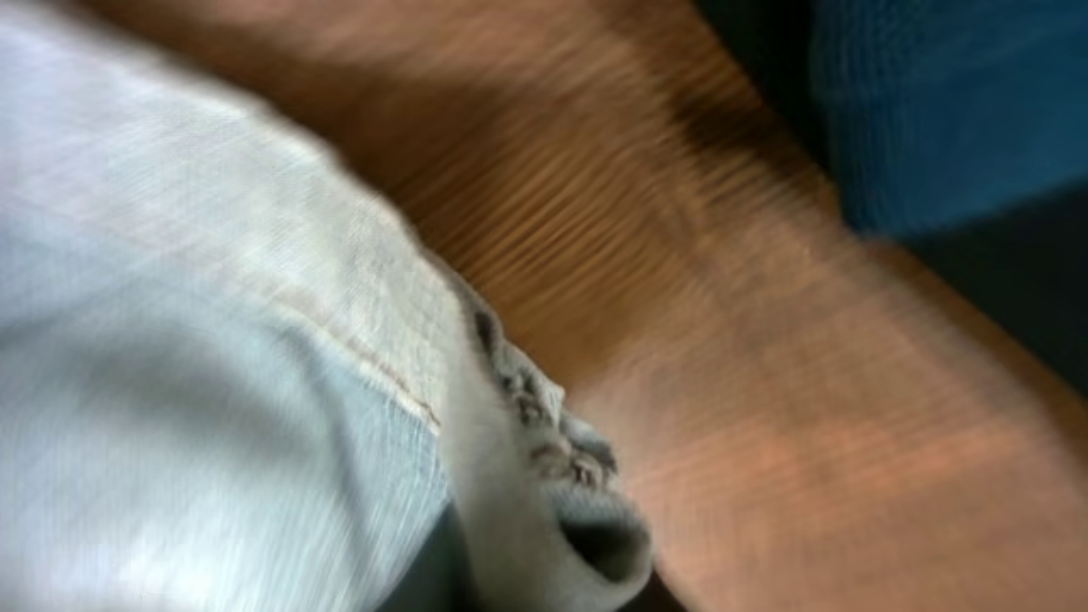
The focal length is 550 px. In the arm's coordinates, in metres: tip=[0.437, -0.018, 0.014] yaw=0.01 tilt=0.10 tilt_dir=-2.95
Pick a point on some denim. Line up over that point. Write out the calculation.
Denim: at (277, 405)
Spot straight below the gripper: (548, 429)
Gap right in the image ≈ -0.059 m
Gap up in the image ≈ 0.002 m
Image right, in the arm's axes = (cos(yaw), sin(yaw)) = (cos(0.01), sin(0.01)) = (1.000, 0.010)
Image up, in the arm's axes = (-sin(yaw), cos(yaw)) = (-0.010, 1.000)
Move = gap right × image right + gap up × image up = -0.059 × (1.000, 0.010) + 0.002 × (-0.010, 1.000) = (-0.059, 0.001) m
Target = tip + move = (0.437, -0.018) + (-0.059, 0.001) = (0.378, -0.017) m
Length of the move = √((-0.059)² + 0.001²) = 0.059 m
Lined up to begin with (within 0.02 m)? 0.059 ≥ 0.02, so no
